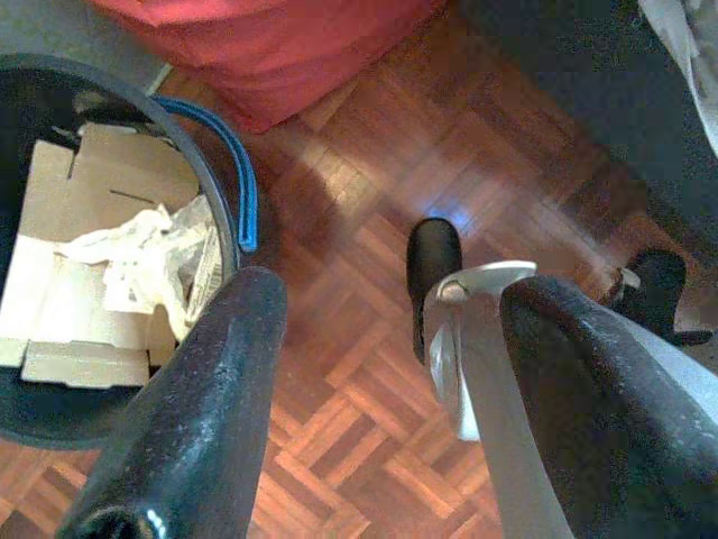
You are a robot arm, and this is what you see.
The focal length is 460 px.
A string stretched from the spot at (98,347) to the floor at (359,203) would measure 13.8 inches.
From the viewpoint of this photo, the floor at (359,203) is 24.3 inches away.
The picture puts the spot at (318,25) at a depth of 16.0 inches.
Measured from the camera, the spot at (98,347) is 17.9 inches away.
Between the spot at (360,39) and the spot at (300,153), the object deeper in the scene is the spot at (300,153).
Of the spot at (376,199) and the spot at (31,505), the camera is closer to the spot at (376,199).
The spot at (379,502) is at a depth of 26.2 inches.
Measured point to point, the spot at (318,25) and the spot at (360,39) are 4.0 inches apart.
